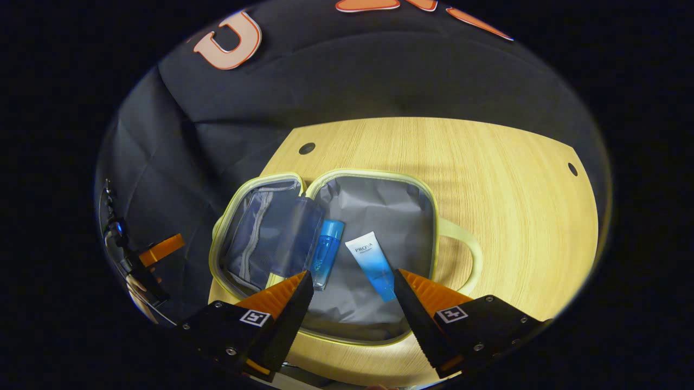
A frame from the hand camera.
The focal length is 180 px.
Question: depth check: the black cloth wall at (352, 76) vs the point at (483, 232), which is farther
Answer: the black cloth wall at (352, 76)

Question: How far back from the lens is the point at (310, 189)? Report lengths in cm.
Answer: 32 cm

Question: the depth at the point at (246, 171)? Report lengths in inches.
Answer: 25 in

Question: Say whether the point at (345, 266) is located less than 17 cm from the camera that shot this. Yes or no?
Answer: no

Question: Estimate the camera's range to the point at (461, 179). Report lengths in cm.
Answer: 30 cm

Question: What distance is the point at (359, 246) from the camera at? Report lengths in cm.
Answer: 29 cm

